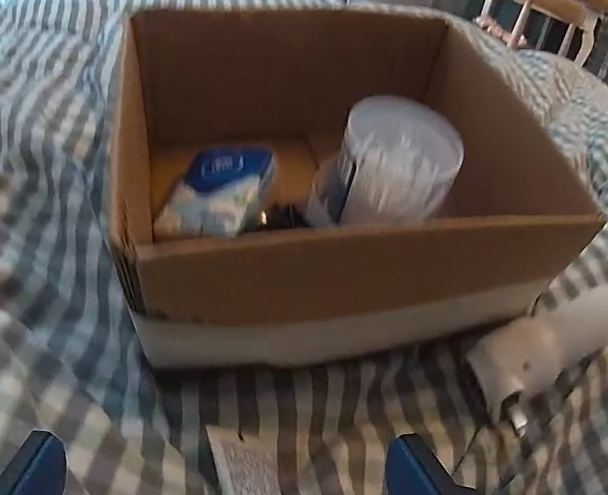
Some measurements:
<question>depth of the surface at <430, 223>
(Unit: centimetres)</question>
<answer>16.4</answer>
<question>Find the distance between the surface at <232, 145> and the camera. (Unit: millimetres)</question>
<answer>332</answer>
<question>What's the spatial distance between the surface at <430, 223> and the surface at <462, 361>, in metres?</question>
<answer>0.123</answer>
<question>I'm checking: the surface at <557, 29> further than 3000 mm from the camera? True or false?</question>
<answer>False.</answer>
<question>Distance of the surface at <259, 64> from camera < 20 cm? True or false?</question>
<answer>False.</answer>
